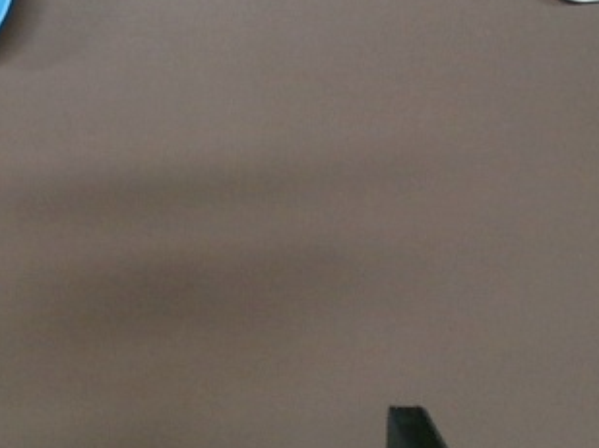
Checking: how far is the point at (x=150, y=30) from my camera right now?
54.5cm.

Report the point-to-point distance between the point at (x=227, y=61) and the point at (x=95, y=227).
16.6cm.

Depth to the point at (x=565, y=379), please.
67.1cm.

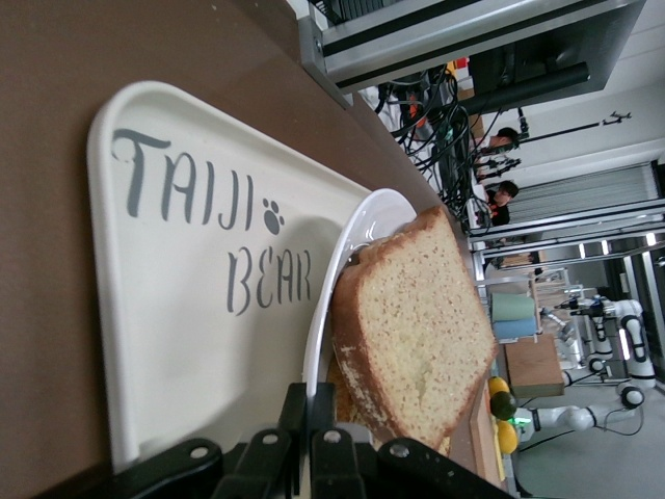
Checking: how far is the point at (x=440, y=28) from my camera right now?
28.9cm.

Report the point-to-point distance between the point at (x=99, y=330) and the point at (x=434, y=329).
15.5cm.

Depth to the point at (x=99, y=330), please.
12.2cm.

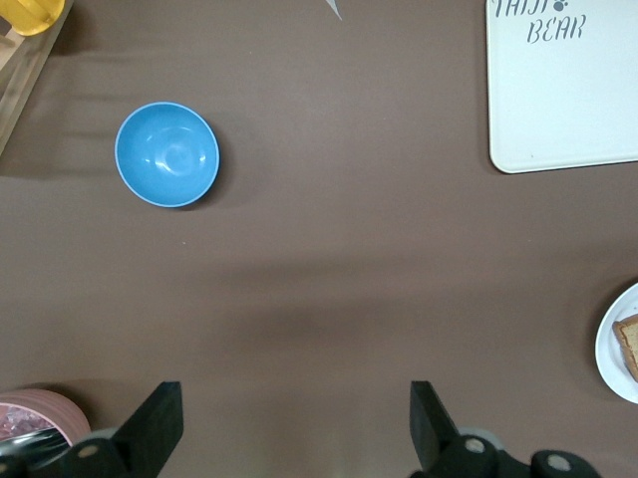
Checking: how far is the point at (x=251, y=288) from my camera right now?
59.0cm.

Report the point-to-point distance between the point at (x=251, y=288) and the point at (x=274, y=59).
33.3cm.

Depth to the point at (x=274, y=59), please.
53.7cm.

